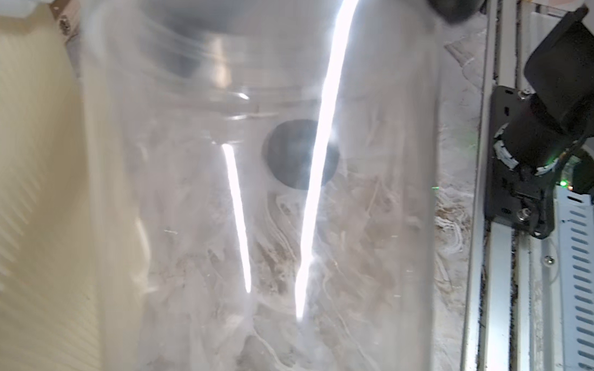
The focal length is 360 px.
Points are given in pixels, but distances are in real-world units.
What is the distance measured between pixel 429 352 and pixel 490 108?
1.092 feet

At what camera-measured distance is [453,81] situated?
552 mm

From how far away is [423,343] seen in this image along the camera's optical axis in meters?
0.339

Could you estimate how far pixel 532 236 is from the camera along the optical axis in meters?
0.420

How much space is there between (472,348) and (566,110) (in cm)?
22.6

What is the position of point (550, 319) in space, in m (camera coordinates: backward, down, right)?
(-0.368, 0.127, 0.251)

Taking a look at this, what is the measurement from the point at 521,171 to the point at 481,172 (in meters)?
0.040

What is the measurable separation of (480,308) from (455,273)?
0.127 feet

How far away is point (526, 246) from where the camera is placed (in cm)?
41.3

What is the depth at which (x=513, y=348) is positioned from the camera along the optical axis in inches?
13.97

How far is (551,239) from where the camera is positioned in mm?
421

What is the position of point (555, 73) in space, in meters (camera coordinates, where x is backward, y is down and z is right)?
(-0.373, -0.094, 0.239)

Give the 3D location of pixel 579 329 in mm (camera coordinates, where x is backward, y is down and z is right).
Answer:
(-365, 135, 278)

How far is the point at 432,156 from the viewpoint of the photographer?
0.424 m

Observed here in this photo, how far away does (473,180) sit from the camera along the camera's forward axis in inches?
17.92

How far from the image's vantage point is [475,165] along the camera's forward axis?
46.9cm
